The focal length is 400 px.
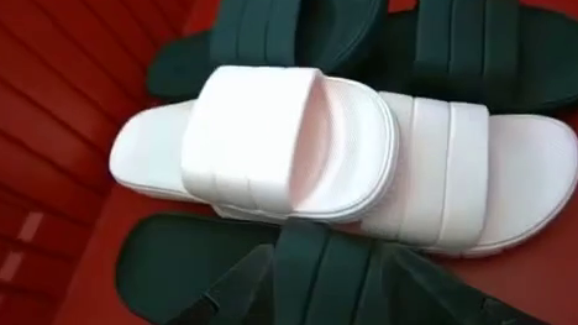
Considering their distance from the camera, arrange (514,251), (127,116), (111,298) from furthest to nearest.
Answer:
(127,116) > (111,298) > (514,251)

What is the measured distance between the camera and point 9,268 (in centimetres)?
30.1

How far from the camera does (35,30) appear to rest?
0.306 m

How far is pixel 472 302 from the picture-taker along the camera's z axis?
69 mm

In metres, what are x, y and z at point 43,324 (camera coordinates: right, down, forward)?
(-0.203, 0.134, 0.322)

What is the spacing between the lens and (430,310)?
0.241ft

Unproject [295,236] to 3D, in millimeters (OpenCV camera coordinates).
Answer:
(4, 41, 218)

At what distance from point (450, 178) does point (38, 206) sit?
30.8cm

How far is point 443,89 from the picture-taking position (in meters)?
0.263

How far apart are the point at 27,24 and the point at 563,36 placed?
38.0cm

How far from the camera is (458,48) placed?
264 millimetres

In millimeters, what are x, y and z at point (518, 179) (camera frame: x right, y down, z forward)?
(133, 10, 229)

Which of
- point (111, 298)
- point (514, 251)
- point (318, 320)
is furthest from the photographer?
point (111, 298)

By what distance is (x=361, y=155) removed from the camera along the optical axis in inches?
8.39

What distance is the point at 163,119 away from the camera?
1.024 feet

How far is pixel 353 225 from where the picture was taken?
0.740 feet

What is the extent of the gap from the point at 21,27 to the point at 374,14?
25.5cm

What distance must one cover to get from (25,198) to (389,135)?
28.0cm

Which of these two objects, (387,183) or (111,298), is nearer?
(387,183)

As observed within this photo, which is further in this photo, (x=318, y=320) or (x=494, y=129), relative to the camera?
(x=494, y=129)

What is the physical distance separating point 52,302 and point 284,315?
0.238 metres

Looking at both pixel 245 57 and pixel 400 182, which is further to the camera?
pixel 245 57

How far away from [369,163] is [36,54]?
26.7 cm
